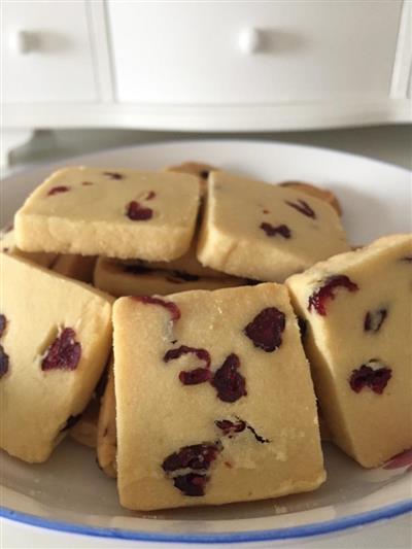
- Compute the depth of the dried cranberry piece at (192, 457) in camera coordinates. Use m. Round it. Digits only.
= 0.22
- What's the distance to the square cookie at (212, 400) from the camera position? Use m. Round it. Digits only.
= 0.23
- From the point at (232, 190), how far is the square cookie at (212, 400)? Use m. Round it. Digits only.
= 0.08
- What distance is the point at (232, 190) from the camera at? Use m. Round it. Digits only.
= 0.28
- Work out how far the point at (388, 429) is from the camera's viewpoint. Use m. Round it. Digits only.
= 0.23
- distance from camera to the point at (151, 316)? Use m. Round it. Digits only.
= 0.23
